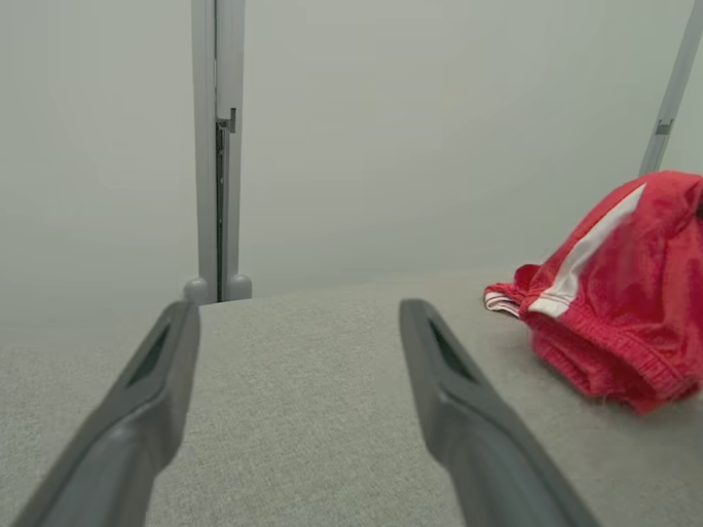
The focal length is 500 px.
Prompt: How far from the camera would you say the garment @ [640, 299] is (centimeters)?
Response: 34.9

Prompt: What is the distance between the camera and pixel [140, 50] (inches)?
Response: 24.8

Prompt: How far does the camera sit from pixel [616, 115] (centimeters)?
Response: 112.2

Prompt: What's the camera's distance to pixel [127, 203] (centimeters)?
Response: 69.7

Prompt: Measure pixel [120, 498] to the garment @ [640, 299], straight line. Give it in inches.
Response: 14.3

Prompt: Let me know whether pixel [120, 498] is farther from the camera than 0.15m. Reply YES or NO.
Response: NO

